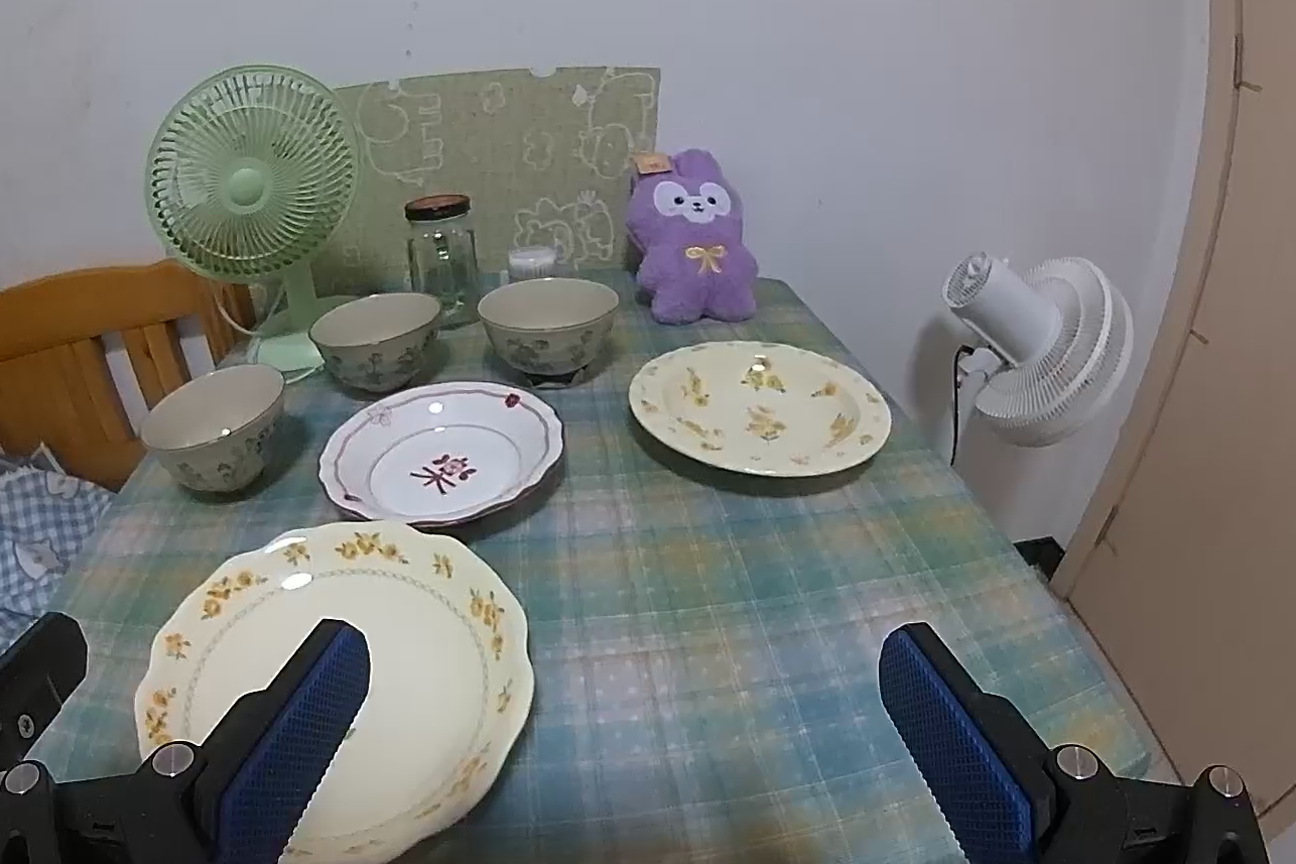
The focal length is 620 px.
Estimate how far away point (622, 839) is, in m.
0.231
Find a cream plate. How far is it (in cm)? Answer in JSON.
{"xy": [746, 407], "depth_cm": 51.4}
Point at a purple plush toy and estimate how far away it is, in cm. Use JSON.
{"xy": [684, 216], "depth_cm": 65.0}
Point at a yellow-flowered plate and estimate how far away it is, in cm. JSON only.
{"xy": [443, 712], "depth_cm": 27.3}
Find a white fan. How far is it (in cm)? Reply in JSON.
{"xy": [1054, 330], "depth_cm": 66.8}
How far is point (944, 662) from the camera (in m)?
0.090
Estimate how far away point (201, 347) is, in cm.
74.5
